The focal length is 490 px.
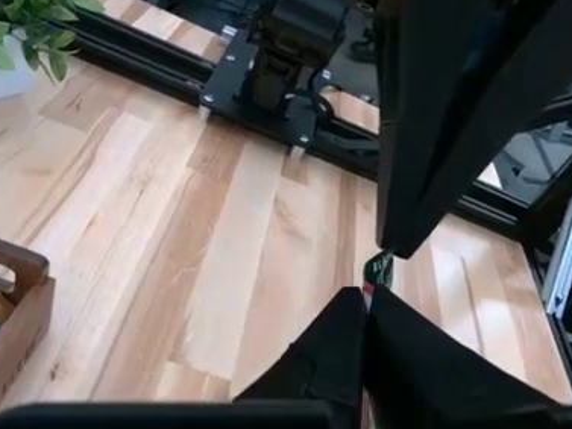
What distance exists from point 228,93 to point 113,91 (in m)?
0.114

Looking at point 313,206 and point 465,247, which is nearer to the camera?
point 313,206

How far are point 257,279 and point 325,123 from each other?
9.54 inches

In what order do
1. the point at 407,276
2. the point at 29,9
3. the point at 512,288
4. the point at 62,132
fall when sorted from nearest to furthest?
the point at 29,9 < the point at 62,132 < the point at 407,276 < the point at 512,288

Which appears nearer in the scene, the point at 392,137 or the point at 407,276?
the point at 392,137

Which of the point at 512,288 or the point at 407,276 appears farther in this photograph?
the point at 512,288

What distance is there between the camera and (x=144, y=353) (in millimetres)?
317

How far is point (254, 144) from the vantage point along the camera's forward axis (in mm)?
527

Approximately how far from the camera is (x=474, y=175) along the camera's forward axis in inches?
4.84

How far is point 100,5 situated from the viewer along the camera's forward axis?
56.7cm

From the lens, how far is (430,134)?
12.0cm

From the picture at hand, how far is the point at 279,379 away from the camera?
6.5cm

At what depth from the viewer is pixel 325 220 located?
481mm

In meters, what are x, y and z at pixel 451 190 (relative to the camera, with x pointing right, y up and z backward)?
(0.043, 0.006, -0.124)

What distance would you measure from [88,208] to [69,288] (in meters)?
0.077

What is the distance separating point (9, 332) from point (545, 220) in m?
0.556

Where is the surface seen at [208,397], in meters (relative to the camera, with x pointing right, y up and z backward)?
(-0.048, -0.116, -0.310)

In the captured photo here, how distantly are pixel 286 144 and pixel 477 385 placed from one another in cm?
49.6

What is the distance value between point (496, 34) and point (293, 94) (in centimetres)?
43.1

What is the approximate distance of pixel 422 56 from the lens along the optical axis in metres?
0.113

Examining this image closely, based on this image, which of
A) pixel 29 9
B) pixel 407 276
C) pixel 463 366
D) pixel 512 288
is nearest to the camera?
pixel 463 366

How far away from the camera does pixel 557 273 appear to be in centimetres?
51.9

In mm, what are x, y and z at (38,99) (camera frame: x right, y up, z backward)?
(-218, 102, -451)
